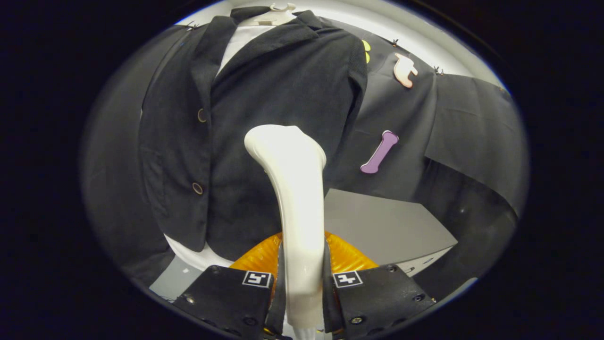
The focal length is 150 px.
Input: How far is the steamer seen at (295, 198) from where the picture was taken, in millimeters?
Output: about 116 millimeters
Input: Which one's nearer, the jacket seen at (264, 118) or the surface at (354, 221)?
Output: the jacket seen at (264, 118)
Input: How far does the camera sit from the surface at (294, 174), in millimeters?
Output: about 120 millimeters
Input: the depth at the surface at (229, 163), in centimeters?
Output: about 20.1 centimeters
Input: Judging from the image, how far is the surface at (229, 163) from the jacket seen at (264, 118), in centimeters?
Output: about 8.8 centimeters
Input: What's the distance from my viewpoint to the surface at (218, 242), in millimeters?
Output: about 247 millimeters
